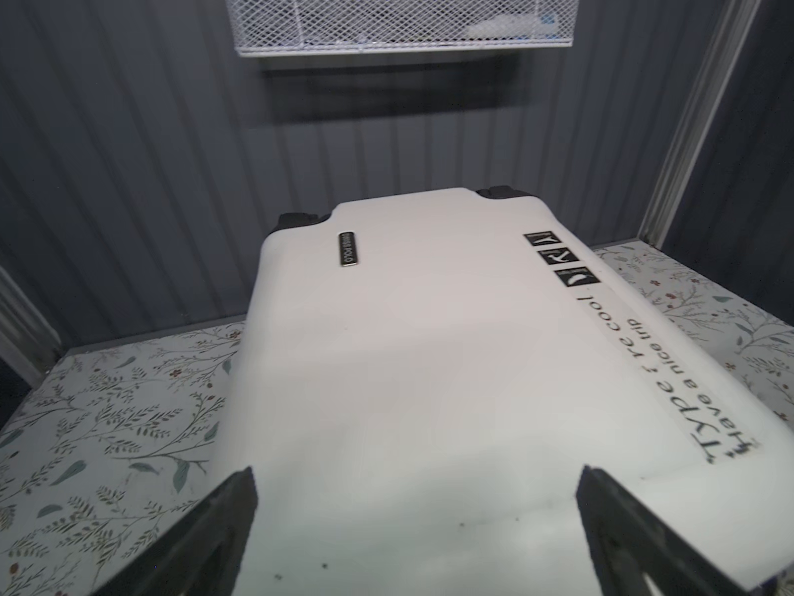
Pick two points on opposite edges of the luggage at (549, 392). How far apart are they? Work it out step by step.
Actual size ≈ 27.3 cm
Edges: (231, 392), (748, 392)
Size in the image = 748 - 231 = 517 px
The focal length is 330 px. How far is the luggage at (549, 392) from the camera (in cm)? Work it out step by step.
Depth = focal length * actual size / size in the image = 330 * 27.3 / 517 = 17.4 cm
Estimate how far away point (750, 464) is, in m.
0.143
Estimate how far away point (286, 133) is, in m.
0.490
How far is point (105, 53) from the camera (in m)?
0.396
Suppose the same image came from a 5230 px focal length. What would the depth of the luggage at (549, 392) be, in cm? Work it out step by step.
Depth = focal length * actual size / size in the image = 5230 * 27.3 / 517 = 276.2 cm
